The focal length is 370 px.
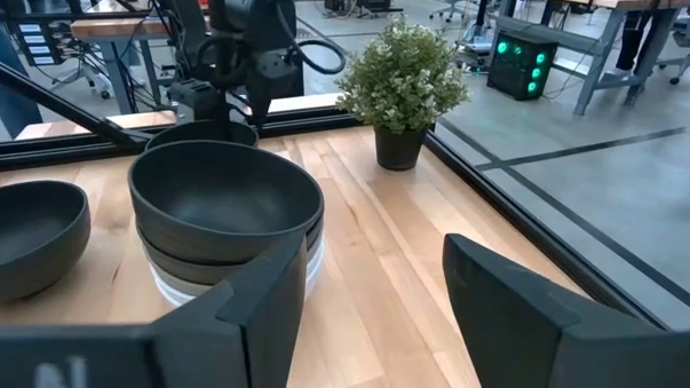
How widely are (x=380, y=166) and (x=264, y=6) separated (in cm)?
30.8

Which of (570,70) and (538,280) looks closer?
(538,280)

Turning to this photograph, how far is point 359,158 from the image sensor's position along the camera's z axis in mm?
639

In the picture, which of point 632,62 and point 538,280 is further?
point 632,62

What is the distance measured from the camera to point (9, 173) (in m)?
0.568

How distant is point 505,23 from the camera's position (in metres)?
3.832

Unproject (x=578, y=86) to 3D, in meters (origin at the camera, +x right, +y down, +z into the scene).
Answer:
(2.442, -1.124, 3.813)

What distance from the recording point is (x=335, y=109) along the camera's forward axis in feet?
2.509

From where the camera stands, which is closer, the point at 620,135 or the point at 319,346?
the point at 319,346

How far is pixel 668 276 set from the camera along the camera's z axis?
1.666 m

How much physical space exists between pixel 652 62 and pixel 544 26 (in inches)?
41.90

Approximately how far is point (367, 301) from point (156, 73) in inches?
114.02

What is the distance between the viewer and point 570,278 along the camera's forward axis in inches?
16.35

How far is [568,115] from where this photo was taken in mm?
3250

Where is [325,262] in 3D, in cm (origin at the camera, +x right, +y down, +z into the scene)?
(-2.3, 8.0, 43.0)

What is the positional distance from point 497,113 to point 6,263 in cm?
344.7

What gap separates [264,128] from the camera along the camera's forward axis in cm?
69.2

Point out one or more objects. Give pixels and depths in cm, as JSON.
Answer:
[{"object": "black bowl", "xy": [25, 237], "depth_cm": 41.4}, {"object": "worktop", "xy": [378, 284], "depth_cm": 40.5}]
